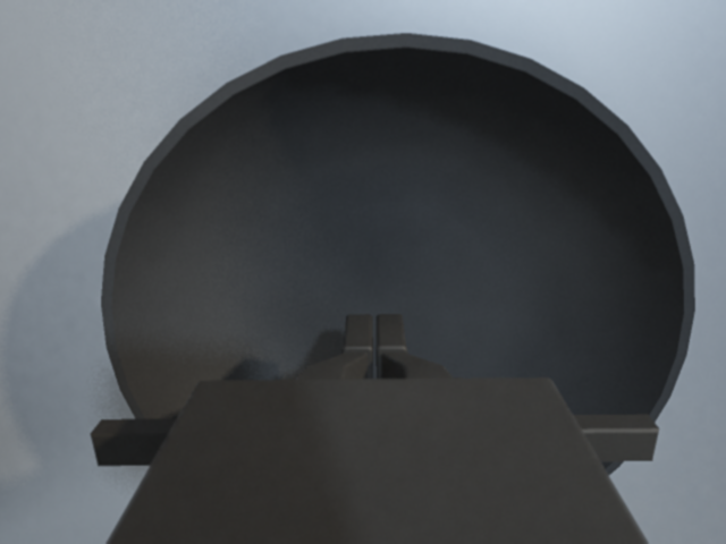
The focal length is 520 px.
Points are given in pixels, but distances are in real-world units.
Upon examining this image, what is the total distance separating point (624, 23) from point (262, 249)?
131 millimetres

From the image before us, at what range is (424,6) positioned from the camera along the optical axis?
151 millimetres

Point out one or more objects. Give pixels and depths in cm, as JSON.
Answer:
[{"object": "bowl", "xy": [405, 223], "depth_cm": 17.3}]

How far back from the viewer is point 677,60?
15.5 cm

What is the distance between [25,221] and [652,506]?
272mm

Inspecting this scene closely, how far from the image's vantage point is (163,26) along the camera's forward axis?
156mm

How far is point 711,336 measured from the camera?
7.54 inches

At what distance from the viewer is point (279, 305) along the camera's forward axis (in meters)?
0.186

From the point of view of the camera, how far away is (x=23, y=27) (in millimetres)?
157

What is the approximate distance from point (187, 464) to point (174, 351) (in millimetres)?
97

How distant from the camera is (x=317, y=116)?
14.6cm

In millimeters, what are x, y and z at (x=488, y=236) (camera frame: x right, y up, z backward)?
(42, 12, -174)

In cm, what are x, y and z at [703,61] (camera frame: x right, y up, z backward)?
(10.2, 6.3, -15.5)

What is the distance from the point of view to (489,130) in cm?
14.8

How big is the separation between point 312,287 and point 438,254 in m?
0.045
